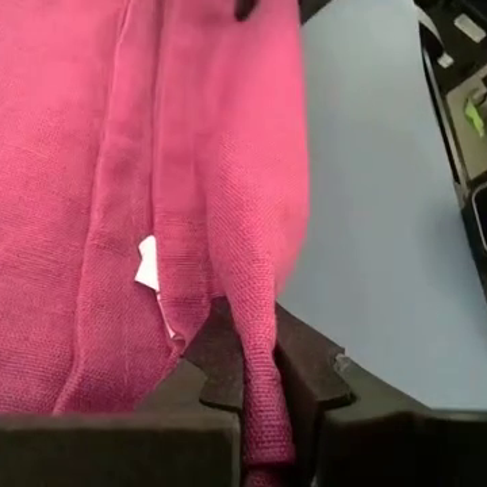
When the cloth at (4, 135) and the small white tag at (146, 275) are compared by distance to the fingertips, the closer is the small white tag.
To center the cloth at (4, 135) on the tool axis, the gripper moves 6.9 cm to the left and 4.3 cm up.
